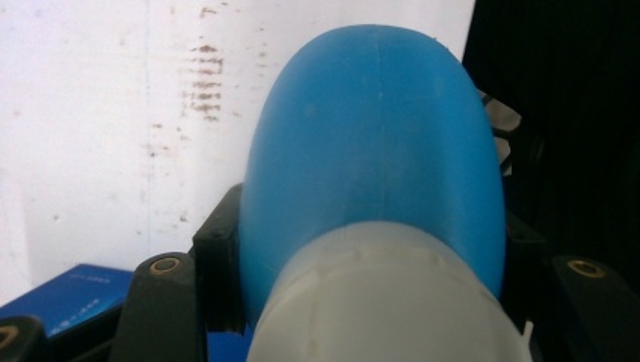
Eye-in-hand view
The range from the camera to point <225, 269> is 7.7 centimetres.
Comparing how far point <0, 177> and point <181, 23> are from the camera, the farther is point <0, 177>.
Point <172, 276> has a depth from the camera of 6.7 centimetres.
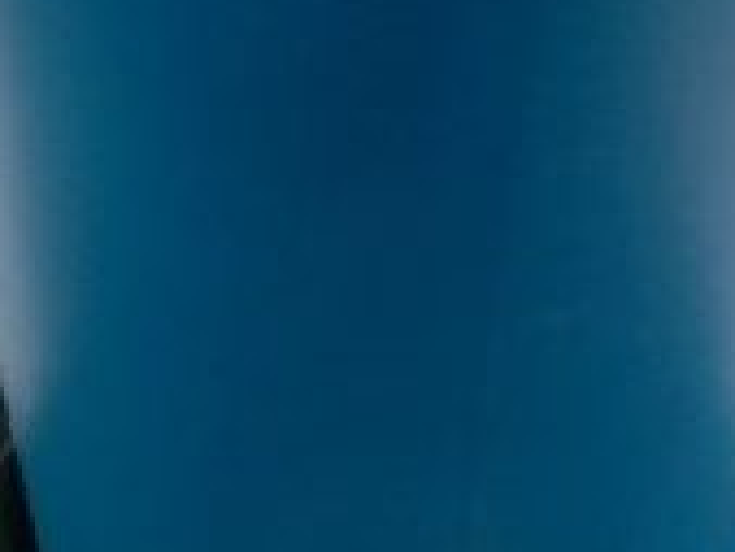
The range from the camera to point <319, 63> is 4.3 centimetres.
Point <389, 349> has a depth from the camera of 5.0 centimetres.
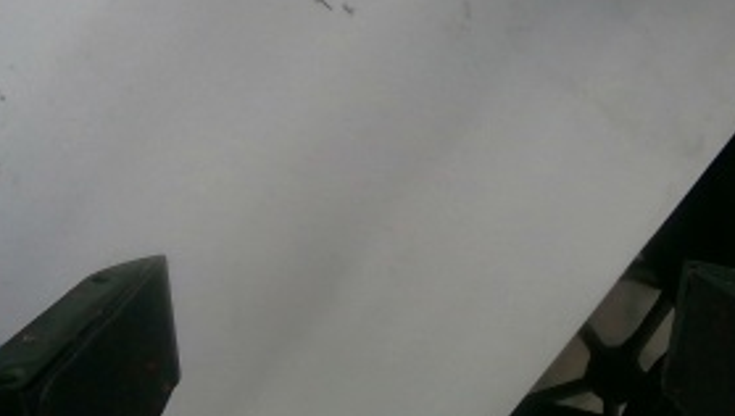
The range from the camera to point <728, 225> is 36.5 centimetres.
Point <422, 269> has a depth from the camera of 26.3 centimetres.
